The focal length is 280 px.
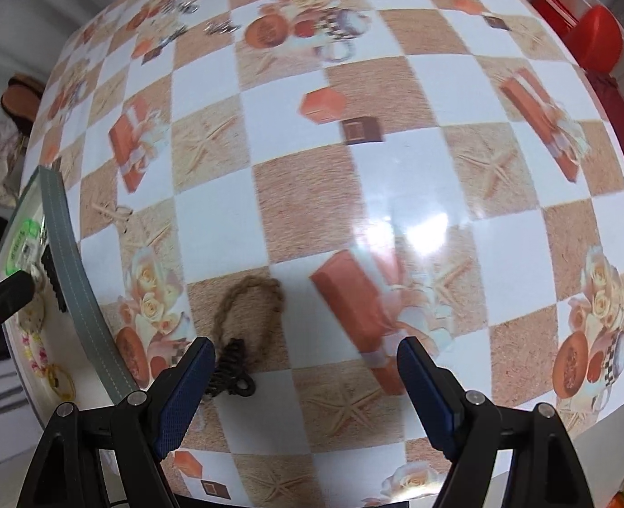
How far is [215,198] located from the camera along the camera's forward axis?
17.7cm

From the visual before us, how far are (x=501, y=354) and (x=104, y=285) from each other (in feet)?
1.009

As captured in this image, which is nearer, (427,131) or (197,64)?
(427,131)

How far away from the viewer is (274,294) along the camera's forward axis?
16.6 cm

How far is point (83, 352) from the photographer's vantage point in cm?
18.7

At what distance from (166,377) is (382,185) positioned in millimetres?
148

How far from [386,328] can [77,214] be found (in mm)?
295

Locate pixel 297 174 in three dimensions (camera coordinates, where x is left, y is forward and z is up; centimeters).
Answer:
(0.9, 16.9, 4.9)

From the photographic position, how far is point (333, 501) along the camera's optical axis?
0.484 ft

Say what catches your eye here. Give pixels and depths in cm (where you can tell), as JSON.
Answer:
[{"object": "brown rope bracelet", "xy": [245, 317]}, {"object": "checkered cloth", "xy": [313, 186], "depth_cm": 16.7}, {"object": "red container", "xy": [593, 41]}]

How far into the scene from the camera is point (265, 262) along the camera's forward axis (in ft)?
0.553

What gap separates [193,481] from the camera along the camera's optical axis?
166mm

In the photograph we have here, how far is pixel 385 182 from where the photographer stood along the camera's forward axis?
16.0 cm

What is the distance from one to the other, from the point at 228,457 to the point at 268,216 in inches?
7.17

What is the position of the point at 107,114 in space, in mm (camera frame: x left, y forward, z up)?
(214, 207, 152)

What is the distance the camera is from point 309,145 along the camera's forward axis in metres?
0.169

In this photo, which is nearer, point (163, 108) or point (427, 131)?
point (427, 131)

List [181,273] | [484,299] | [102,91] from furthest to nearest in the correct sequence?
[102,91], [181,273], [484,299]
